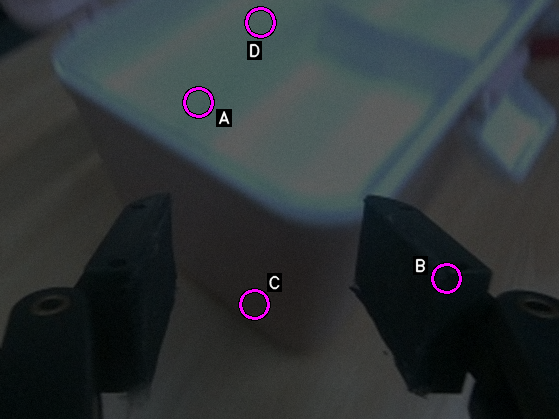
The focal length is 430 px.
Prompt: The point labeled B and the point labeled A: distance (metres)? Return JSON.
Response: {"result_m": 0.234}

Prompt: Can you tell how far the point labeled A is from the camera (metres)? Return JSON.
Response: {"result_m": 0.279}

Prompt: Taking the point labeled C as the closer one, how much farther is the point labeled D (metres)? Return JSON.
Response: {"result_m": 0.072}

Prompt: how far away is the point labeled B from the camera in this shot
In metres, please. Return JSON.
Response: {"result_m": 0.074}

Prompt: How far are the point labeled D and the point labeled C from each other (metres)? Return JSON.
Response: {"result_m": 0.188}

